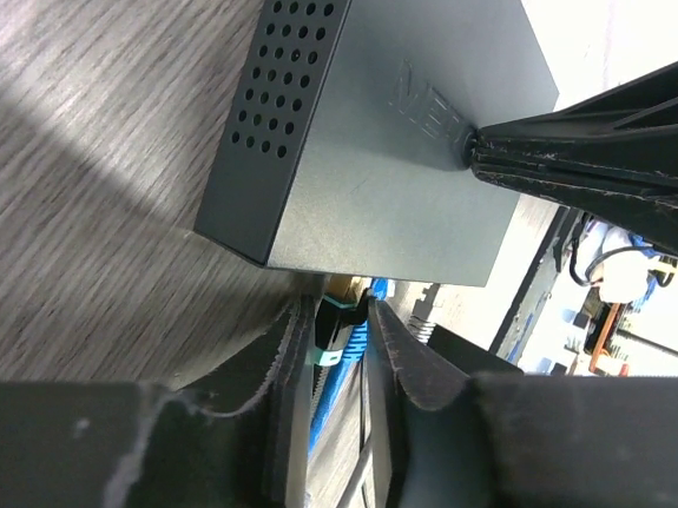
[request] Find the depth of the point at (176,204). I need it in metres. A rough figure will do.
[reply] Roughly 0.10 m.
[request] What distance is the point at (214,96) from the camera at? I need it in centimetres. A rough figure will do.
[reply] Roughly 10 cm.
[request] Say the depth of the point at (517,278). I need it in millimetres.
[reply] Roughly 404 mm.
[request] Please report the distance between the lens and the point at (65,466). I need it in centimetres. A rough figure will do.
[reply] Roughly 3 cm.
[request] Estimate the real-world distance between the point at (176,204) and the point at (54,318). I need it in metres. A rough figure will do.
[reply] Roughly 0.03 m.
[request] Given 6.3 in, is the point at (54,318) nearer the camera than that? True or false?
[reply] True.
